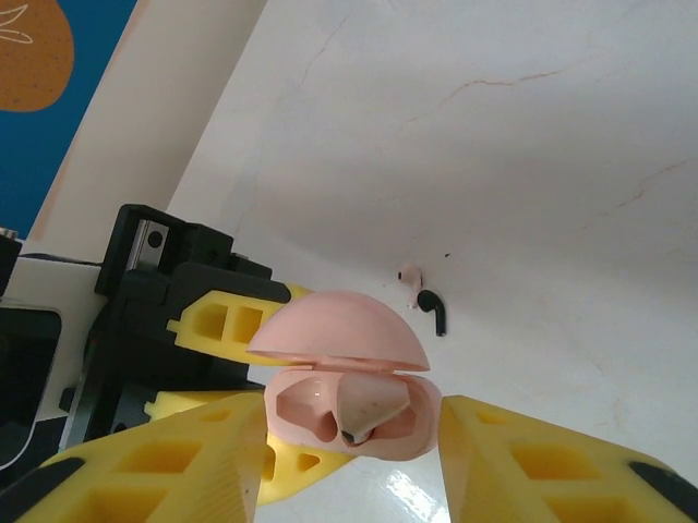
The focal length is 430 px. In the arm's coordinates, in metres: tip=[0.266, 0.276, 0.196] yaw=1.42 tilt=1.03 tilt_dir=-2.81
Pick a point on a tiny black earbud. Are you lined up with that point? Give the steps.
Tiny black earbud: pixel (430, 302)
Where the gripper would land if it went straight down: (352, 414)
Gap right in the image ~ -0.068 m, after correcting for the viewing angle (in raw pixels, the point is right of the landing spot)
Gap up in the image ~ 0.082 m
Image right, in the arm's axes = (cos(yaw), sin(yaw)) = (cos(1.42), sin(1.42)) = (0.150, 0.989)
Image up, in the arm's axes = (-sin(yaw), cos(yaw)) = (-0.989, 0.150)
Move = gap right * image right + gap up * image up = -0.068 * (0.150, 0.989) + 0.082 * (-0.989, 0.150) = (-0.091, -0.055) m
New position = tip + move = (0.266, 0.276) + (-0.091, -0.055) = (0.175, 0.221) m
Length of the move = sqrt((-0.091)**2 + (-0.055)**2) = 0.106 m
Lined up (within 0.02 m)? 0.106 >= 0.02, so no
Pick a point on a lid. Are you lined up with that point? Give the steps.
Lid: pixel (331, 327)
Where the gripper would land if it went straight down: (352, 414)
Gap right in the image ~ -0.002 m
Gap up in the image ~ 0.019 m
Image right, in the arm's axes = (cos(yaw), sin(yaw)) = (cos(1.42), sin(1.42)) = (0.150, 0.989)
Image up, in the arm's axes = (-sin(yaw), cos(yaw)) = (-0.989, 0.150)
Move = gap right * image right + gap up * image up = -0.002 * (0.150, 0.989) + 0.019 * (-0.989, 0.150) = (-0.019, 0.001) m
New position = tip + move = (0.266, 0.276) + (-0.019, 0.001) = (0.247, 0.277) m
Length of the move = sqrt((-0.019)**2 + 0.001**2) = 0.019 m
Lined up (within 0.02 m)? 0.019 < 0.02, so yes
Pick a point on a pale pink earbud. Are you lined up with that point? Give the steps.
Pale pink earbud: pixel (410, 275)
Where the gripper would land if it went straight down: (352, 414)
Gap right in the image ~ -0.083 m, after correcting for the viewing angle (in raw pixels, the point is right of the landing spot)
Gap up in the image ~ 0.105 m
Image right, in the arm's axes = (cos(yaw), sin(yaw)) = (cos(1.42), sin(1.42)) = (0.150, 0.989)
Image up, in the arm's axes = (-sin(yaw), cos(yaw)) = (-0.989, 0.150)
Move = gap right * image right + gap up * image up = -0.083 * (0.150, 0.989) + 0.105 * (-0.989, 0.150) = (-0.116, -0.066) m
New position = tip + move = (0.266, 0.276) + (-0.116, -0.066) = (0.150, 0.210) m
Length of the move = sqrt((-0.116)**2 + (-0.066)**2) = 0.133 m
Lined up (within 0.02 m)? 0.133 >= 0.02, so no
